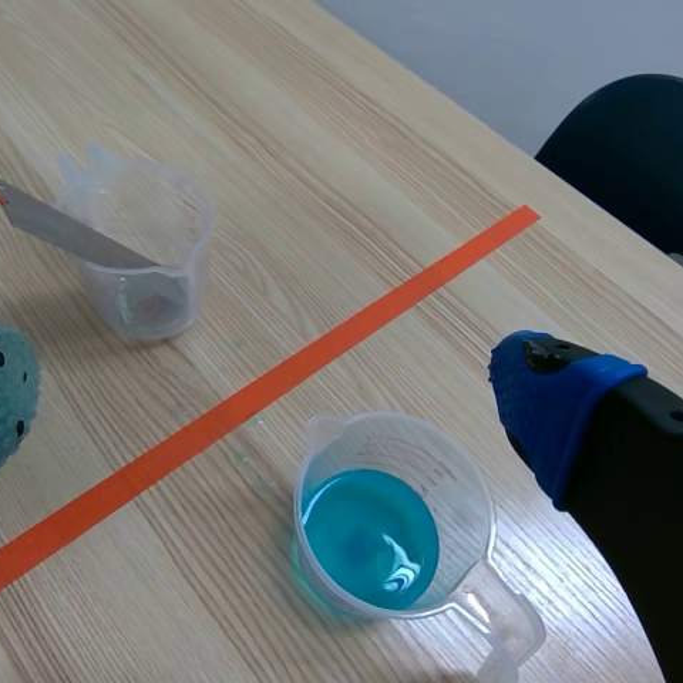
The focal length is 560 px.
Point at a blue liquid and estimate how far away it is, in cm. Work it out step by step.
Location: (367, 522)
Edge pixels: (335, 477), (416, 599)
Apparent span = √((416 - 335)² + (599 - 477)²) = 146 px
Actual span ≈ 7.7 cm
Depth = focal length × actual span / apparent span = 560 × 7.7 / 146 = 29.5 cm
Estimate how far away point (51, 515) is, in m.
0.315
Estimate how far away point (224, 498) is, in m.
0.335
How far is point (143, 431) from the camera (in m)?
0.351
